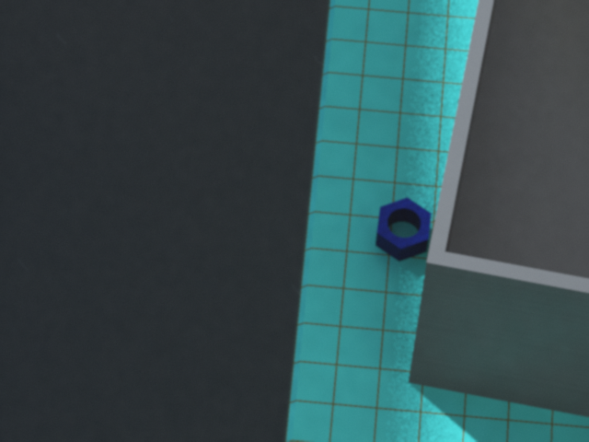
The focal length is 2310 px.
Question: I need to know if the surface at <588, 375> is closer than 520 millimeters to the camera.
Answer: no

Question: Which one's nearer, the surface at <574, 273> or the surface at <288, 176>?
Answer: the surface at <574, 273>

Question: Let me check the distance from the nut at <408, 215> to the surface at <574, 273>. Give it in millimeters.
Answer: 54 millimeters

